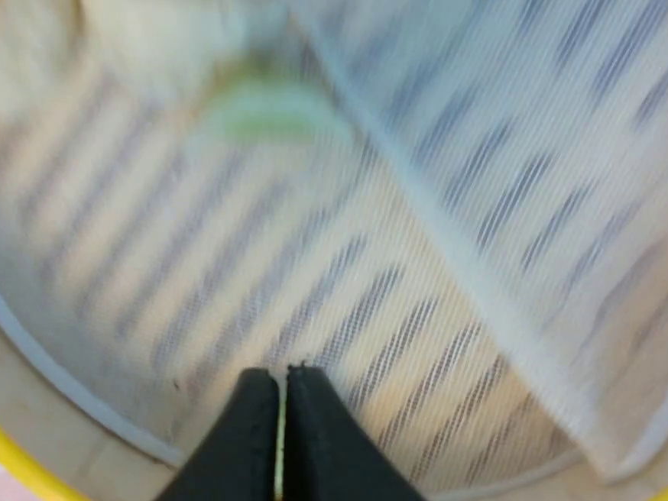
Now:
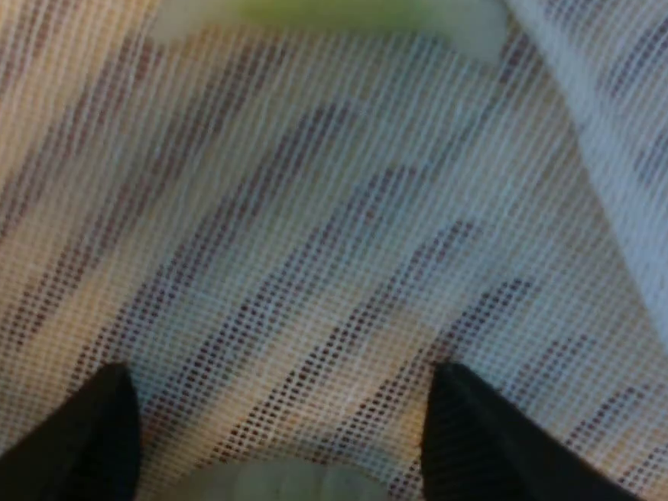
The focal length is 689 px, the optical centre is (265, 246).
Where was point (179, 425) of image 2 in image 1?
[217, 375]
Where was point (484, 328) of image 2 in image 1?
[379, 297]
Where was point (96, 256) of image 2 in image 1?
[164, 280]
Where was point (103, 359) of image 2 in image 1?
[172, 340]
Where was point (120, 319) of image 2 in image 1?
[179, 315]
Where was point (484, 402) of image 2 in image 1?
on the gripper
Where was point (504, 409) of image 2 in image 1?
on the gripper
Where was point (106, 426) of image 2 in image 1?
on the gripper
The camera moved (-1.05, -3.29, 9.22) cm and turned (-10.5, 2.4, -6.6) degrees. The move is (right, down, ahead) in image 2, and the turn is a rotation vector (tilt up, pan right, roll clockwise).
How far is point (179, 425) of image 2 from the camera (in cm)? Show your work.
Match in image 1: (217, 375)
Lens distortion: small
With the camera's turn undone = (217, 375) rotated by (10.5, -2.4, 6.6) degrees = (182, 240)
Parallax in y = 240 − 425 = -185 px
Pixels from centre = 240 − 246 = -6 px
Depth = (focal length × move down − pixels from centre × move ahead) / parallax = (689 × (-3.29) − (-6) × 9.22) / (-185) = (-2266.81 − (-55.32)) / (-185) = -2211.49 / (-185) = 12.0 cm
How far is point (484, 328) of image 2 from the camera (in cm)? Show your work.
Match in image 1: (379, 297)
Lens distortion: small
With the camera's turn undone = (379, 297) rotated by (10.5, -2.4, 6.6) degrees = (350, 182)
Parallax in y = 182 − 328 = -146 px
Pixels from centre = 182 − 246 = -64 px
Depth = (focal length × move down − pixels from centre × move ahead) / parallax = (689 × (-3.29) − (-64) × 9.22) / (-146) = (-2266.81 − (-590.08)) / (-146) = -1676.73 / (-146) = 11.5 cm
